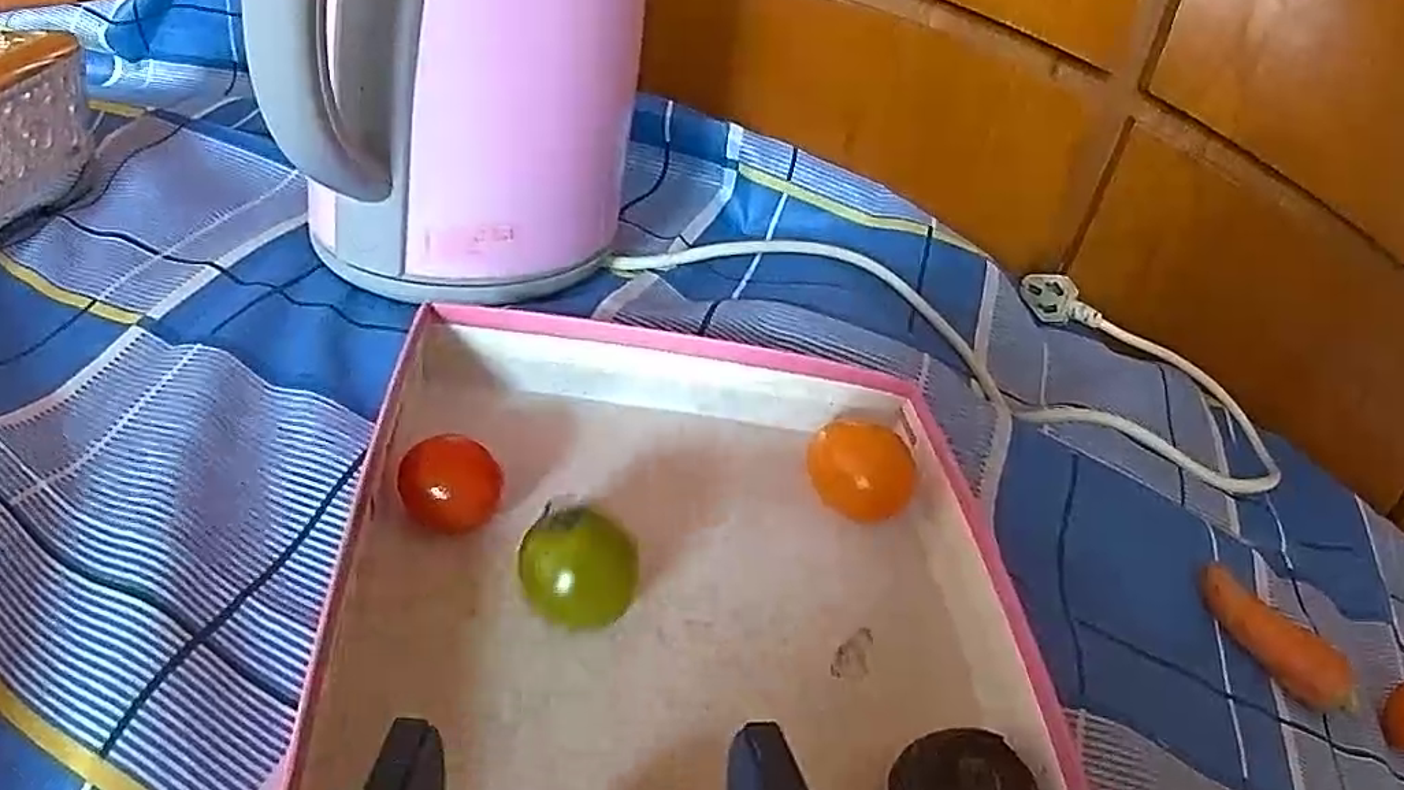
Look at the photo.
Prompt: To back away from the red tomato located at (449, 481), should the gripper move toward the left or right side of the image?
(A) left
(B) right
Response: (B) right

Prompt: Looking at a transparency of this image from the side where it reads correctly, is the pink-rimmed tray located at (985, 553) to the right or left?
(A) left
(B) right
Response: (B) right

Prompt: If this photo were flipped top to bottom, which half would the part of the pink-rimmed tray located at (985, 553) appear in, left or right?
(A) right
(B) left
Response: (A) right

